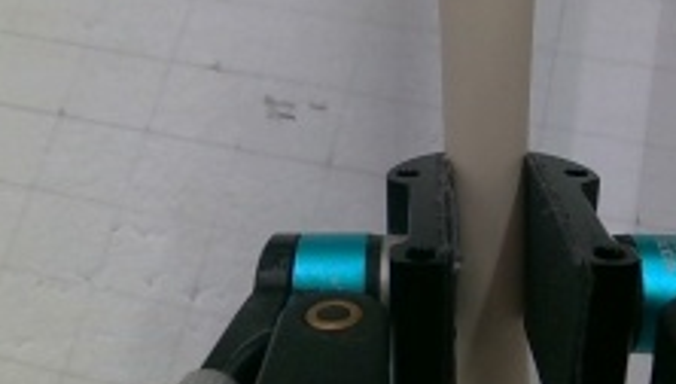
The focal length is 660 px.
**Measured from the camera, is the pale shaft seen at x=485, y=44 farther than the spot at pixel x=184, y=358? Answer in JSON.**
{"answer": false}

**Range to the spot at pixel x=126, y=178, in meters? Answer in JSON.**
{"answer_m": 0.169}

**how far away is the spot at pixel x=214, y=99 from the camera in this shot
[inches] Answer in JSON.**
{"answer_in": 6.7}

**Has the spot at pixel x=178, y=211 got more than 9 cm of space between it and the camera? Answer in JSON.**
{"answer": true}

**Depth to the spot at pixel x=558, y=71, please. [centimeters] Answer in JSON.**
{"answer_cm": 15.6}

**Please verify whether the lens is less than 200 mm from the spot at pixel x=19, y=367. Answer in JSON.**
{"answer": true}

